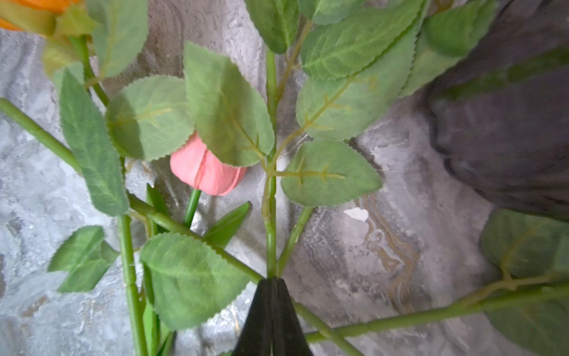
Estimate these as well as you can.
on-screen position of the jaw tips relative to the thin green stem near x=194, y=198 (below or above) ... below
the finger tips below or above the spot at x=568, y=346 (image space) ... above
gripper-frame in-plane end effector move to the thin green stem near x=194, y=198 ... 42 millimetres to the left, then 31 millimetres up
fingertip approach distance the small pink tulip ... 17 millimetres
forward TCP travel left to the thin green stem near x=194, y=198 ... 26 millimetres
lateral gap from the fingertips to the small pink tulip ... 34 millimetres to the left
